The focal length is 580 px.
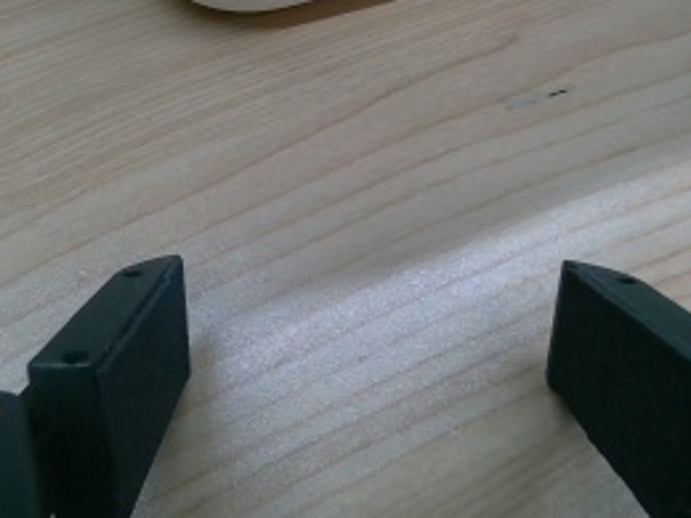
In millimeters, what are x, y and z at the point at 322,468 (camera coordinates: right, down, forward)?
(-4, 36, 98)

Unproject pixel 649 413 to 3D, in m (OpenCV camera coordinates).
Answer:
(0.037, 0.019, 0.072)

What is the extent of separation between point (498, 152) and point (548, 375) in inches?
2.10

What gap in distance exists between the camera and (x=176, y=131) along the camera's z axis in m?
0.13

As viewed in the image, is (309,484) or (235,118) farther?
(235,118)

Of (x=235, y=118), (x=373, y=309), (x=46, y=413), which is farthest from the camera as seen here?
(x=235, y=118)

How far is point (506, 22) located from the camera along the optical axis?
15.8cm

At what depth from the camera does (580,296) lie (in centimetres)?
8.4

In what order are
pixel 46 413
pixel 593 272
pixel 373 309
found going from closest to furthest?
pixel 46 413 → pixel 593 272 → pixel 373 309

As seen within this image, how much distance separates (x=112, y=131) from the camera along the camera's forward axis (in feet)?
0.43

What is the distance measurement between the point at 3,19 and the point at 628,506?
181 mm

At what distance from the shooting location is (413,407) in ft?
0.34

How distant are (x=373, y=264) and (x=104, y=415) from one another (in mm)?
66

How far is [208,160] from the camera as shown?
129 mm

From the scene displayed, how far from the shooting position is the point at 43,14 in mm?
150

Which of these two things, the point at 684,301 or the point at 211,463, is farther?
the point at 684,301

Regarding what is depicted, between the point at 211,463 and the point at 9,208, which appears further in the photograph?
the point at 9,208

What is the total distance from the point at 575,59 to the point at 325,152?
0.07 m

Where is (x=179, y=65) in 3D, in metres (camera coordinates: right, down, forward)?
(-0.042, -0.049, 0.143)

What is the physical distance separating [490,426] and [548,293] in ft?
0.10

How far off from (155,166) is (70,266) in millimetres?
29

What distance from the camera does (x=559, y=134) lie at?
0.14 metres

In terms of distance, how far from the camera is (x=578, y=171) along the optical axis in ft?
0.44
